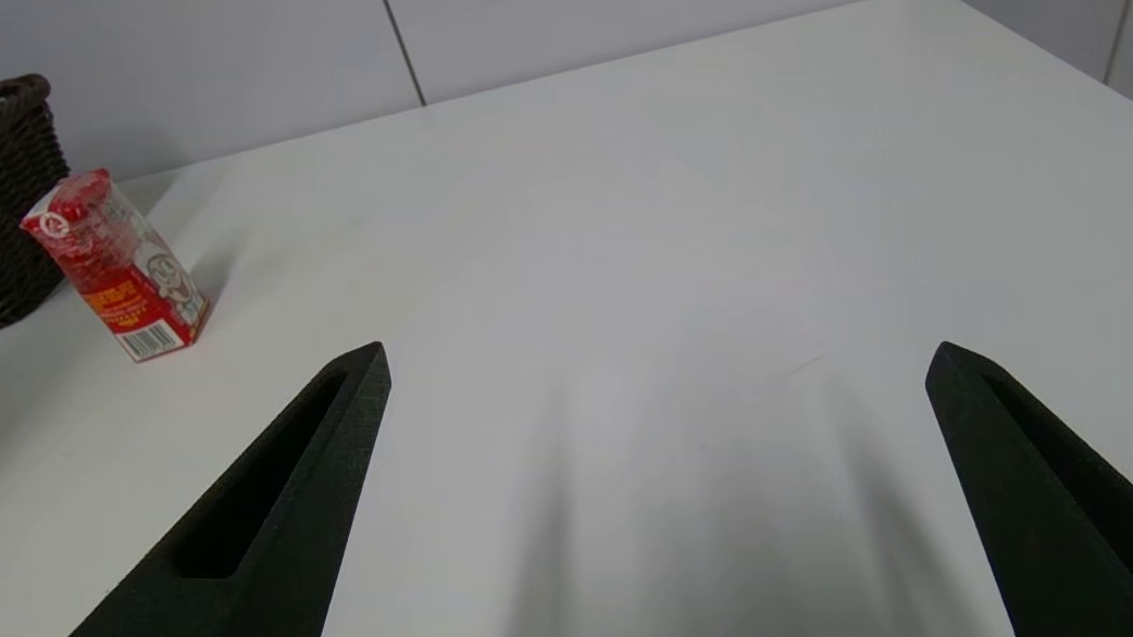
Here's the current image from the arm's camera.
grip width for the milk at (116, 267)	1.9 in
